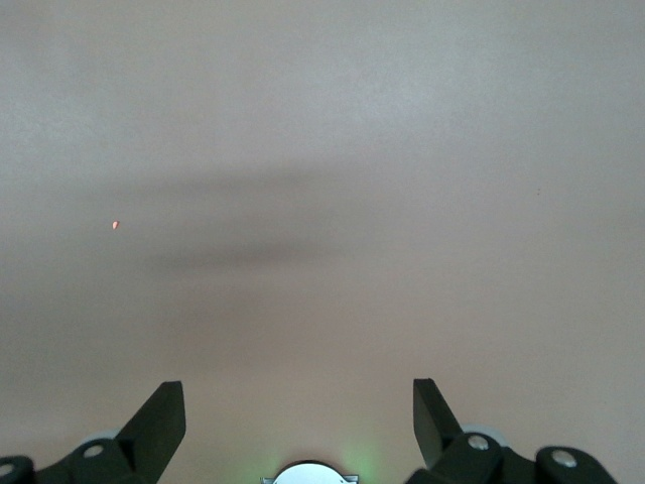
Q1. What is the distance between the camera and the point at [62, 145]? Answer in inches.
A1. Somewhere near 22.7 in.

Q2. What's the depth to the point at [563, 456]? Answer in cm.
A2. Maybe 9.5 cm.

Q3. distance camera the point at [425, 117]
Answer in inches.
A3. Maybe 21.9 in.

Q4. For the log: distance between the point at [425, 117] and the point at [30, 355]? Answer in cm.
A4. The distance is about 76.9 cm.

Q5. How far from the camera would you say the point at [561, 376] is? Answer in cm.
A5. I'd estimate 67.0 cm.

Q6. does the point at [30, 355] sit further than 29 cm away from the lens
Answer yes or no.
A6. Yes.

